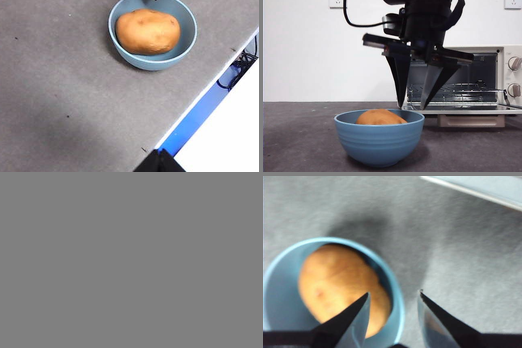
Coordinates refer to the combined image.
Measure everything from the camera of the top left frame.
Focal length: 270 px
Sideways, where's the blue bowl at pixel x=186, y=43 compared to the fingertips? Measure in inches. right: 1.5 inches
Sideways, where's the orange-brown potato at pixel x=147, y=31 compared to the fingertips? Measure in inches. left: 0.7 inches
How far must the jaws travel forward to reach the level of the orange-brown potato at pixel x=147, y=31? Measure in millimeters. 277 millimeters
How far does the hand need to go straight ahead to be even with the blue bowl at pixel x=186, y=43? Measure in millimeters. 281 millimeters
